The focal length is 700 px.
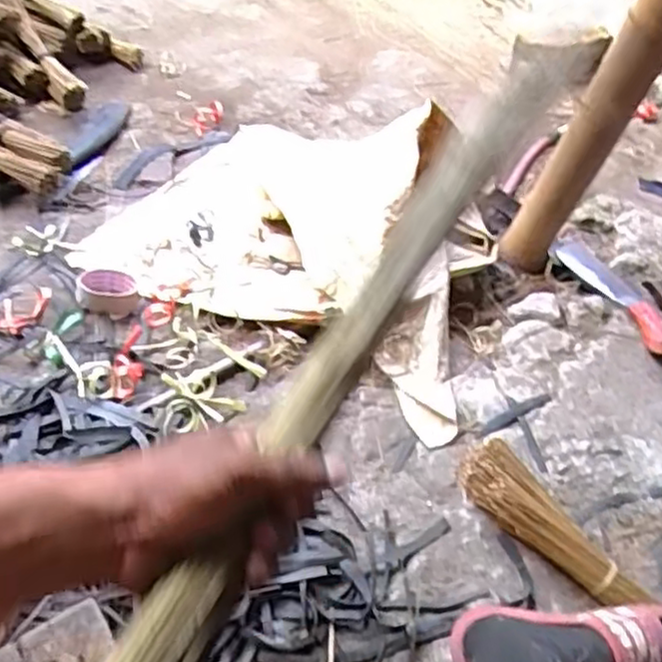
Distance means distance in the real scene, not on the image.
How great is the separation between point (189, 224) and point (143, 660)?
98.9 cm

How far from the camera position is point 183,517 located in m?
0.367

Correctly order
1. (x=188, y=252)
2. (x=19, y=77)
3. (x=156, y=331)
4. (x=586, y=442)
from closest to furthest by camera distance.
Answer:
1. (x=586, y=442)
2. (x=156, y=331)
3. (x=188, y=252)
4. (x=19, y=77)

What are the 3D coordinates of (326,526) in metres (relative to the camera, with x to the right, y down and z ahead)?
(-0.005, 0.232, 0.866)

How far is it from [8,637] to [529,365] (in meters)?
0.746

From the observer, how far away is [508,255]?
1.219 meters

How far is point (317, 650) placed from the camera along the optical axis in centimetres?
77.8

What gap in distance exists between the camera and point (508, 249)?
47.91 inches

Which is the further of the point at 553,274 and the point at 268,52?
the point at 268,52

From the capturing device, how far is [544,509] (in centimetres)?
87.4

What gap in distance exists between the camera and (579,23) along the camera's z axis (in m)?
2.072

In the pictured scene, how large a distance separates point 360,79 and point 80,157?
2.404 ft

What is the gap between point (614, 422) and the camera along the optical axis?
101.7 cm

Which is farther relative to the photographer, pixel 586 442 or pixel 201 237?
pixel 201 237

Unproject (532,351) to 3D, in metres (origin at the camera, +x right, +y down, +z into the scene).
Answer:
(0.312, 0.031, 1.087)

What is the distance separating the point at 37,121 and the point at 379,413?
974 millimetres

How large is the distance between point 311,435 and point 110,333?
77.1 centimetres

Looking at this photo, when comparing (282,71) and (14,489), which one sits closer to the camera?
(14,489)

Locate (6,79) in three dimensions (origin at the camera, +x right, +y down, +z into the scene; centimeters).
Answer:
(-67.3, -52.3, 144.0)

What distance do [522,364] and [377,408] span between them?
9.74 inches

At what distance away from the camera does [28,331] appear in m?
1.079

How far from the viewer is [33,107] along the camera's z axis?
1.444 m

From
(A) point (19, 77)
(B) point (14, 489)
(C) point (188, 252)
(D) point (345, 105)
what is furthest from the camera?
(D) point (345, 105)
